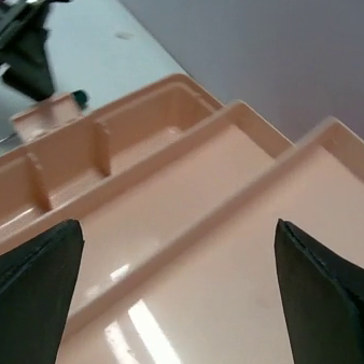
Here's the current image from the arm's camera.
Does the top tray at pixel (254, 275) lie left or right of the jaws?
right

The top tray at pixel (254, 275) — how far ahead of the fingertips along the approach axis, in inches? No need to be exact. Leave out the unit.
4

